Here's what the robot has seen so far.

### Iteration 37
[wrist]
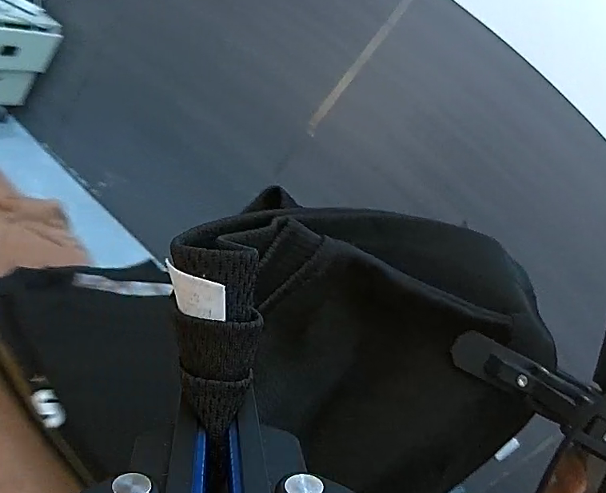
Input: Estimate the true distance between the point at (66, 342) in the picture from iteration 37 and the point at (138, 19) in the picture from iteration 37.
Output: Looks like 1.19 m.

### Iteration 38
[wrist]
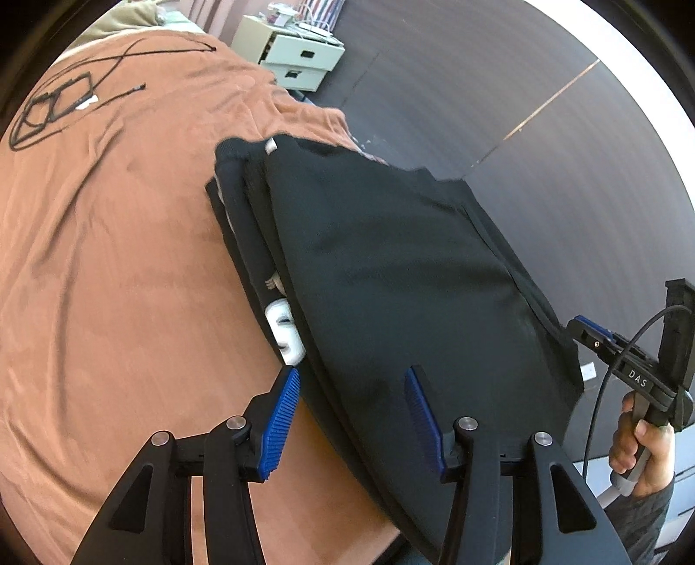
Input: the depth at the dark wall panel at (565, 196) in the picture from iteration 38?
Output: It's roughly 0.66 m from the lens.
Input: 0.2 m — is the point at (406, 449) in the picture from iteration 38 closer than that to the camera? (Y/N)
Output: Y
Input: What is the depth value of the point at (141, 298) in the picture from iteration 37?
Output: Around 0.51 m.
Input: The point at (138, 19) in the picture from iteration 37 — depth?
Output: Its depth is about 1.27 m.
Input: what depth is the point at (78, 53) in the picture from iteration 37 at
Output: The camera is 1.34 m from the point at (78, 53) in the picture from iteration 37.
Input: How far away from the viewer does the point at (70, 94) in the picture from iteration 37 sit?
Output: 1.39 m or so.
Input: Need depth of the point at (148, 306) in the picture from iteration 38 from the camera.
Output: 0.15 m.
